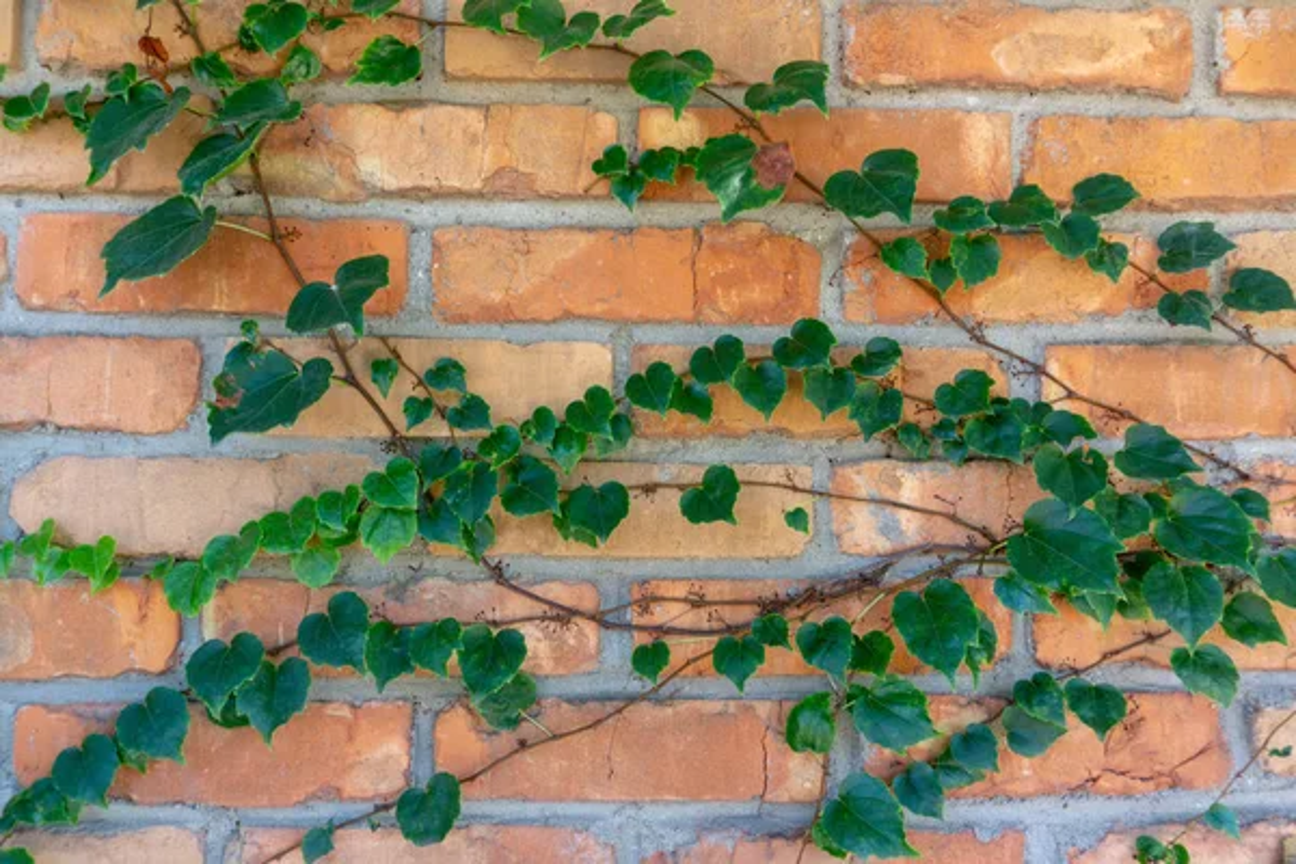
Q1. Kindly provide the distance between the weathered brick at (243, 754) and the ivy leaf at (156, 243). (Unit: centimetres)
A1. 28.4 cm

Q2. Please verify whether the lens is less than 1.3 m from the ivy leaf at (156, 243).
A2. yes

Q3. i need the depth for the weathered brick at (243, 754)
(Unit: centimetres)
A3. 77.2 cm

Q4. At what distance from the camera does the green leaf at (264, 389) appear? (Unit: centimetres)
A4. 72.7 cm

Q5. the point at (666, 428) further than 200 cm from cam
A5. no

